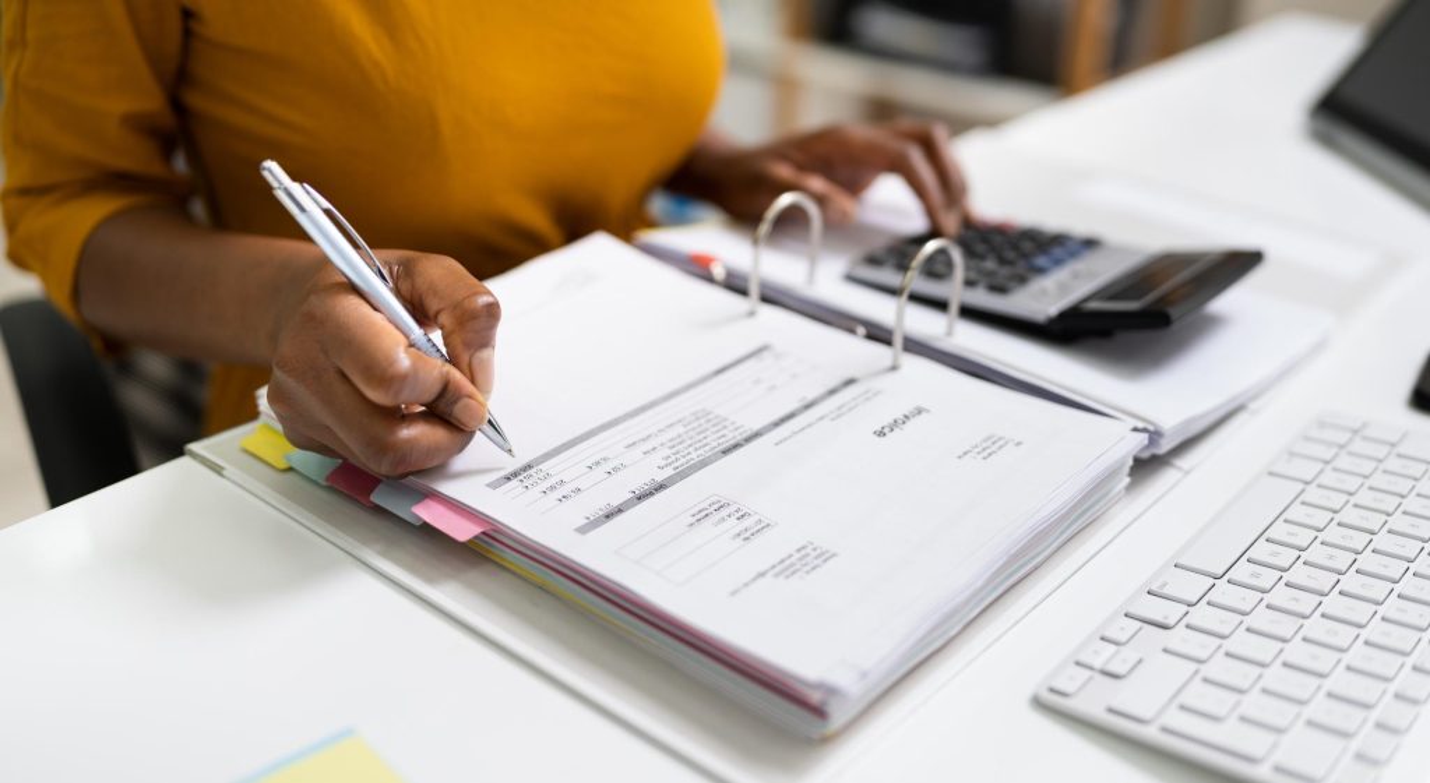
Q1. how far behind the keyboard key at pixel [1237, 526], depth-wise, is the calculator at pixel [1059, 279]? No need to be exact.
A1. 15 cm

Q2. How far do you reckon the keyboard key at pixel [1237, 526] is from the pen clip at pixel [348, 233]? No need to be exact.
A2. 34 cm

Q3. Estimate how far the calculator at pixel [1059, 279] lies from the ballpoint pen at pixel [359, 265] in the physical scene. No need to be exact.
A3. 33 cm

Q4. How far into the scene is the ballpoint pen, counting from the camera? No need to be exact.
A4. 61 cm

Q5. what is distance of the pen clip to the camera
No need to be exact.
A5. 64 cm

Q6. Which one is more in the foreground, the spot at [388, 99] or the spot at [1345, 644]?
A6. The spot at [1345, 644]

